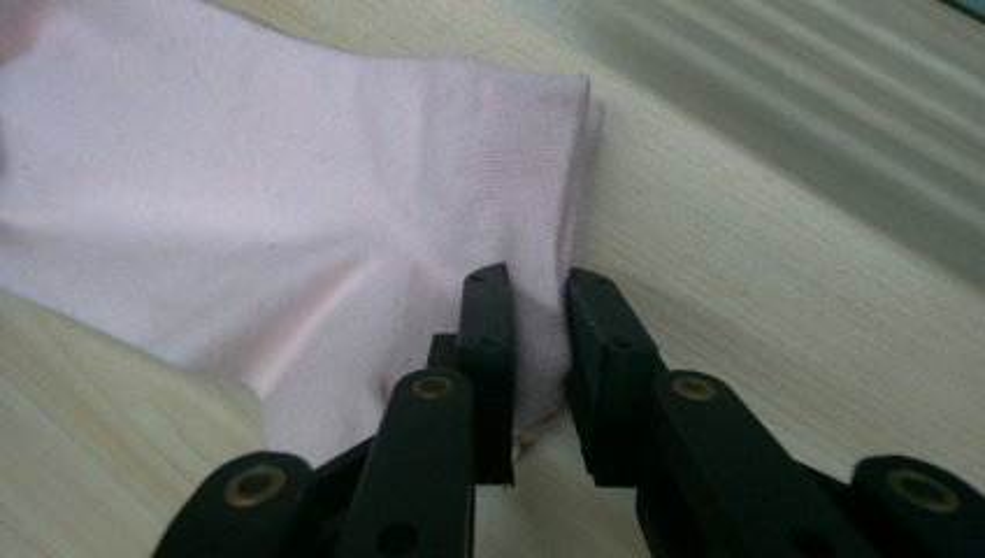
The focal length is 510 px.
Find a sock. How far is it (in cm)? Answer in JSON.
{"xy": [289, 233], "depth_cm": 10.0}
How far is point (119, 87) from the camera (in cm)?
10.8
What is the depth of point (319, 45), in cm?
11.4
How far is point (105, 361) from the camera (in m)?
0.128
